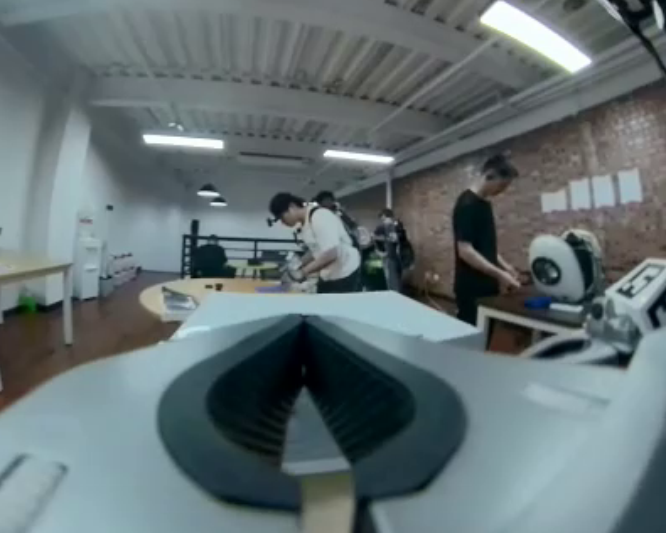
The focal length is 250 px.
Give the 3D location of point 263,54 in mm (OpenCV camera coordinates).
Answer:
(-647, -2054, 1874)

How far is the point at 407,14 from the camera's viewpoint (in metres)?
1.347

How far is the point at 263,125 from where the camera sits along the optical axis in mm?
3605

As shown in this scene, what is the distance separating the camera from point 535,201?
256.1cm

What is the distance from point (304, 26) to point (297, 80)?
863 mm

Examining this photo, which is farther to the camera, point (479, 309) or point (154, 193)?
point (154, 193)

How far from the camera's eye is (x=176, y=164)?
4249 mm

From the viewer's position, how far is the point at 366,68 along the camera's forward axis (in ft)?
7.198

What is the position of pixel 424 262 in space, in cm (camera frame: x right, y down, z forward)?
(155.2, -3.4, 439.2)

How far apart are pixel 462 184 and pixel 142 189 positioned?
564.3 cm

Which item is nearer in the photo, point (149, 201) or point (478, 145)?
point (478, 145)

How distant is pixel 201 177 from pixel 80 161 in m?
2.487

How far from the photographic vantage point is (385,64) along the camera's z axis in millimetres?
2123

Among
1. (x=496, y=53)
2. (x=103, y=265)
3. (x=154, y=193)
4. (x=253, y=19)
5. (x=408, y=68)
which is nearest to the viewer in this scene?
(x=253, y=19)

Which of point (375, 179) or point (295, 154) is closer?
point (295, 154)

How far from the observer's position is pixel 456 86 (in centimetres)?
250.3

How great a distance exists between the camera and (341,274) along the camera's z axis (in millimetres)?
1746

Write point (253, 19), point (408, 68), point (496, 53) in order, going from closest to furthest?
1. point (253, 19)
2. point (496, 53)
3. point (408, 68)

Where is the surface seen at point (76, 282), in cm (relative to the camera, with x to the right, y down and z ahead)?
(-321.2, 44.2, 241.8)

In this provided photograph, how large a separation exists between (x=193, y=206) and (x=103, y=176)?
1.812 metres

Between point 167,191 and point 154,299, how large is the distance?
14.662 feet

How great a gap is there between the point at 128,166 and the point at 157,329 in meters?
3.066

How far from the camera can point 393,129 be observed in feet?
10.269
